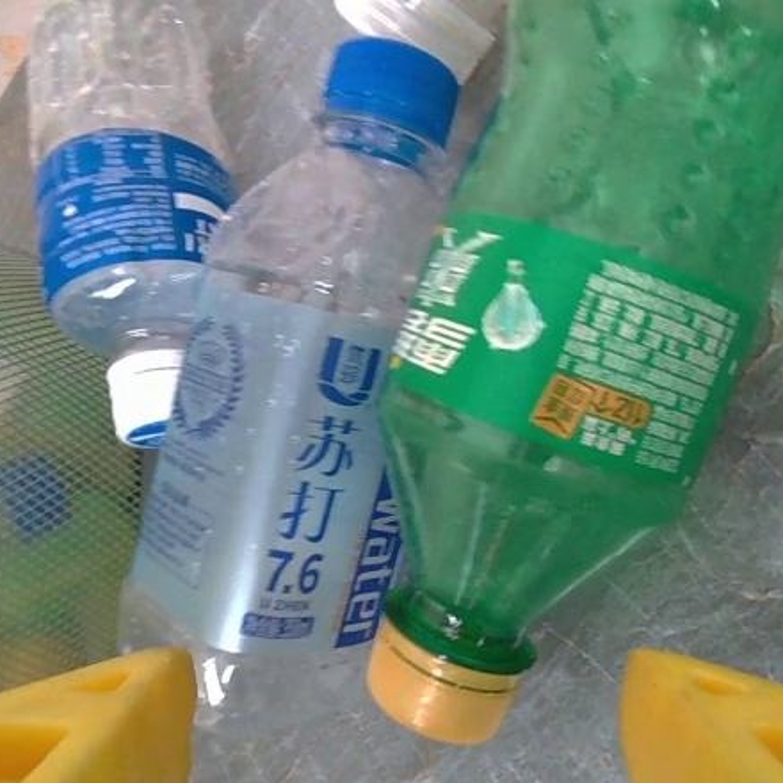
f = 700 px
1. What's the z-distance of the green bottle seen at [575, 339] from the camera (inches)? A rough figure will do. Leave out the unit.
4
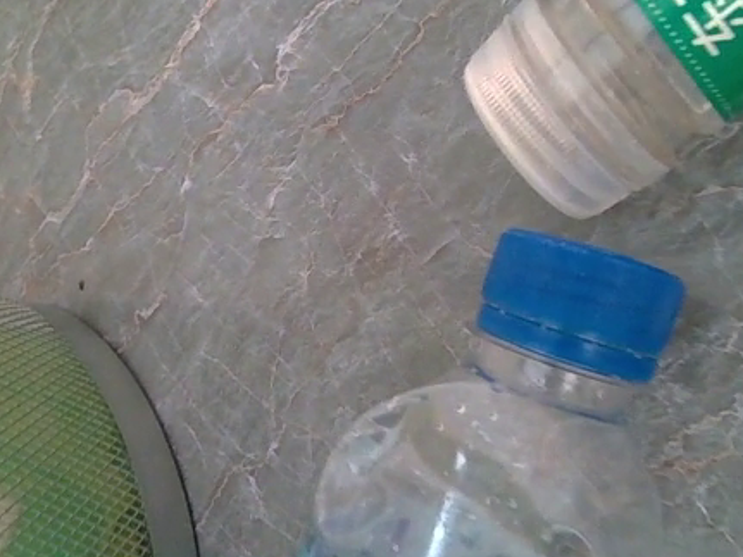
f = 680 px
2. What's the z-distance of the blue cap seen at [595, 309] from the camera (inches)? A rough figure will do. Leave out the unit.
4
